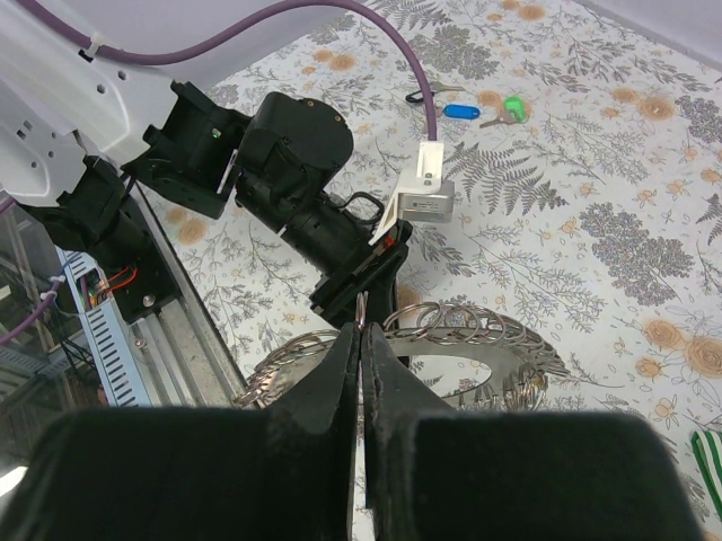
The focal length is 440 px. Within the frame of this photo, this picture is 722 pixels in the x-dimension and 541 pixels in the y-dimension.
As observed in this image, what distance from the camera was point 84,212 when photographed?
0.431 m

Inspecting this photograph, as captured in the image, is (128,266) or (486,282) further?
(128,266)

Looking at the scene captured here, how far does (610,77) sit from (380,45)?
33.8cm

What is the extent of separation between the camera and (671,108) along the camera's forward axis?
0.546 m

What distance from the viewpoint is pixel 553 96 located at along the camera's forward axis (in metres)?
0.586

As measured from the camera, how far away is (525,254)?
478 millimetres

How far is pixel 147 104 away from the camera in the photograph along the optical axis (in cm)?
29.8

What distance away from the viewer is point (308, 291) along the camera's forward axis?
49.7 cm

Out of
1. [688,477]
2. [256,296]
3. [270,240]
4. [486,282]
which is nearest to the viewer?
[688,477]

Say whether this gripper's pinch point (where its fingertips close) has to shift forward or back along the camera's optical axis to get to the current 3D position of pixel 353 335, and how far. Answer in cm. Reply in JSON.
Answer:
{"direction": "back", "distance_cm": 2.0}

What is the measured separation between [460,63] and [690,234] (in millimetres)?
384

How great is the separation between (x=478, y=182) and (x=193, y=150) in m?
0.340

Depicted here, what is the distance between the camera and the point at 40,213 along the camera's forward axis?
16.77 inches

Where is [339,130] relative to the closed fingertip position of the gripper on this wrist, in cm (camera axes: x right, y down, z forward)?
(-1.8, -12.3, 16.7)

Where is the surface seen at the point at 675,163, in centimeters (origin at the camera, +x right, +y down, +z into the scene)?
(35.9, -12.9, 50.5)

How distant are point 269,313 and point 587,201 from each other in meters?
0.381

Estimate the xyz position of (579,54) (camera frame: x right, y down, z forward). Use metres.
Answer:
(0.303, -0.313, 0.618)

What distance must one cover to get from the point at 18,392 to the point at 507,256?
1.009 metres

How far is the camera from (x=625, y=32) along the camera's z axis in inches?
24.70

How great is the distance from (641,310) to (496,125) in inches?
11.41

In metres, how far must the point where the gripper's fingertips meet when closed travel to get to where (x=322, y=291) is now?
0.234

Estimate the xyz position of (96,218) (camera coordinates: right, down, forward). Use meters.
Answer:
(-0.274, -0.059, 0.446)

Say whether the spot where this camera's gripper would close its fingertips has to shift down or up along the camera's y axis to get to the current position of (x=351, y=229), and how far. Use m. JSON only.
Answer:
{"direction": "up", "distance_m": 0.057}

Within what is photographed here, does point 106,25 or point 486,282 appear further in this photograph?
point 106,25

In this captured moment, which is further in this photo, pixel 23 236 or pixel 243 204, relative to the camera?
pixel 23 236

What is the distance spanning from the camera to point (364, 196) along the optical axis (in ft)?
1.767

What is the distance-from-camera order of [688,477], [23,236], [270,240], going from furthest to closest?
[23,236], [270,240], [688,477]
